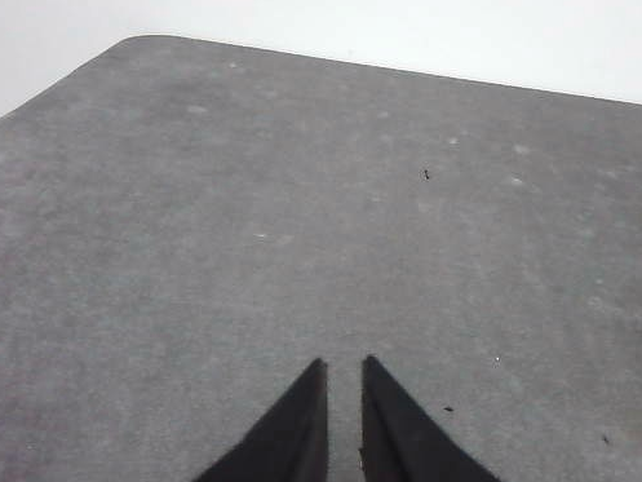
<question>which one is more distant the spot at pixel <217, 346> or the spot at pixel <300, 169></question>
<answer>spot at pixel <300, 169></answer>
<question>Given 0.2 m, is the spot at pixel <45, 372> nearer the camera than that? (Y/N)</question>
<answer>N</answer>
<question>Is the spot at pixel <194, 322> more than 0.17 m from where the picture was taken? (Y/N)</question>
<answer>Y</answer>
